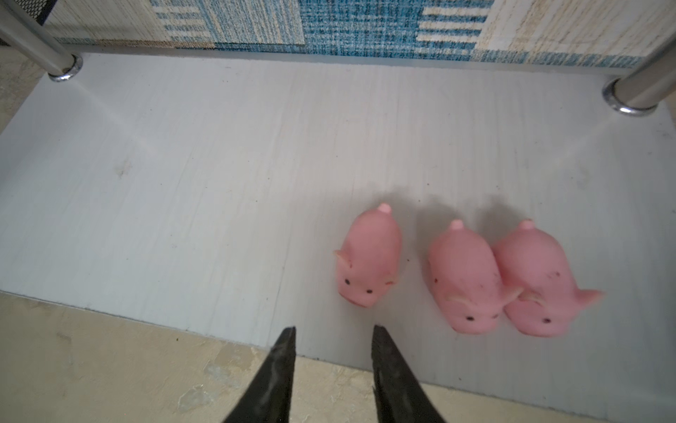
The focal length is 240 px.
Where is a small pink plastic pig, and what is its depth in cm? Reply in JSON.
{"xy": [533, 266], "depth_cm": 11.1}
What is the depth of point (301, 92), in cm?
18.8
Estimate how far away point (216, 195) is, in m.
0.16
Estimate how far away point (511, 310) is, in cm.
11.3
